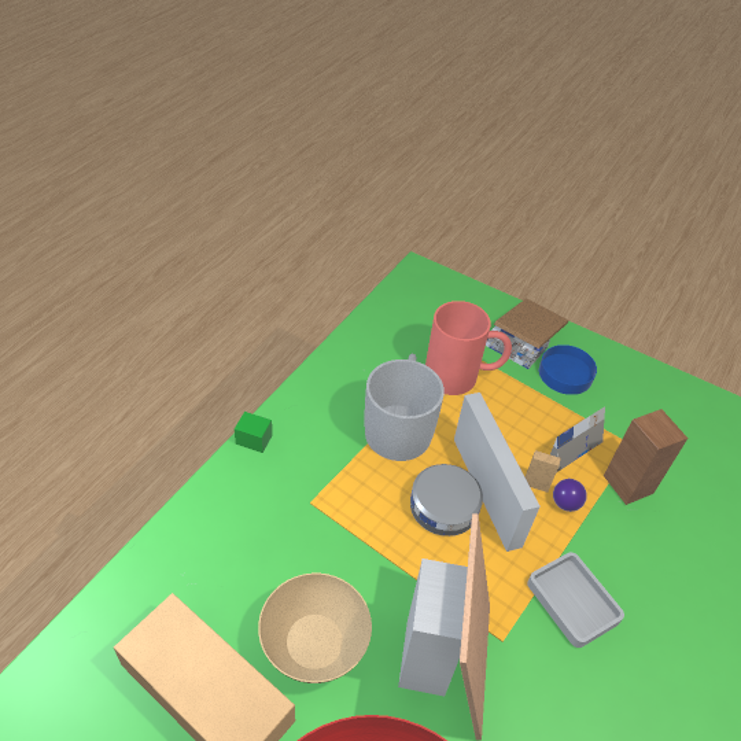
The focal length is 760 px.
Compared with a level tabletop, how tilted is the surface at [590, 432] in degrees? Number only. 72
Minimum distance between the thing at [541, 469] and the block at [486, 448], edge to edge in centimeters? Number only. 3.8
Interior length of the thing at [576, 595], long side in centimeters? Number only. 8.3
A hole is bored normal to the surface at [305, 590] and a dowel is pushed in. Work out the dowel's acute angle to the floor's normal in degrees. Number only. 57
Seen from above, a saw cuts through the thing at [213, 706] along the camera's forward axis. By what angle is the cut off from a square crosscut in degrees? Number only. 39
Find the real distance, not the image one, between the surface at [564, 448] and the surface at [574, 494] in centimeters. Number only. 7.3
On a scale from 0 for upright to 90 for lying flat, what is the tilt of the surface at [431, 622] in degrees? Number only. 90
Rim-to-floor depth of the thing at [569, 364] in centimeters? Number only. 1.7
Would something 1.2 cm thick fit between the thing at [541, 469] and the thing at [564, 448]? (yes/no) yes
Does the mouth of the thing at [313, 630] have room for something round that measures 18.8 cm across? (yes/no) no
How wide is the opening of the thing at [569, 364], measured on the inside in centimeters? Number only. 7.5
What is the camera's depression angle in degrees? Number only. 48
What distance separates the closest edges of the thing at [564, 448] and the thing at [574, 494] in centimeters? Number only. 3.0
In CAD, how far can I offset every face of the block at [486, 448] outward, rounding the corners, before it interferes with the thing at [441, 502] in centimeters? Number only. 0.7
